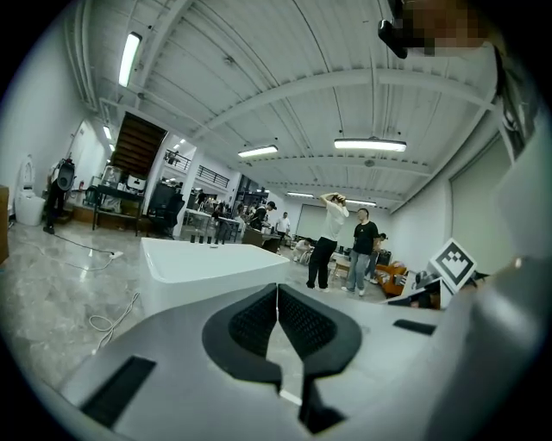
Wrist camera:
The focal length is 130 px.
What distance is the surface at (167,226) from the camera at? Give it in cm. approx. 260 cm
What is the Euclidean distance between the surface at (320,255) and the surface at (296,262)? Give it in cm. approx. 193 cm
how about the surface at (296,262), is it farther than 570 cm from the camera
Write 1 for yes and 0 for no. 0
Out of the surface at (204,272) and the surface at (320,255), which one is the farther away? the surface at (320,255)
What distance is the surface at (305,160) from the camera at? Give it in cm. approx. 318 cm
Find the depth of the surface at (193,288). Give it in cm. approx. 59 cm
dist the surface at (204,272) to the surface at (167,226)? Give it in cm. approx. 283 cm
